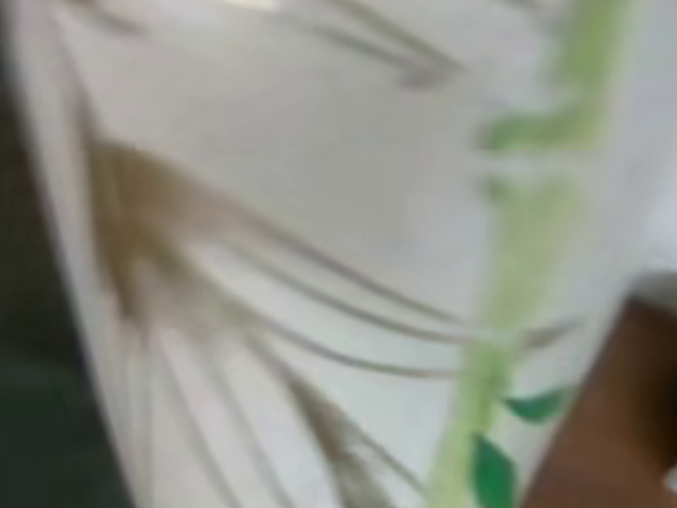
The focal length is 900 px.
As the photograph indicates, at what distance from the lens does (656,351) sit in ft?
2.169

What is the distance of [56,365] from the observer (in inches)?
20.31

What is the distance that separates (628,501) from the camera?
0.596 meters

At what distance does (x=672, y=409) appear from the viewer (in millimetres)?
638

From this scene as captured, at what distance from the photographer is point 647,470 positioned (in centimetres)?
61.0

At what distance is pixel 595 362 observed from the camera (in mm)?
644
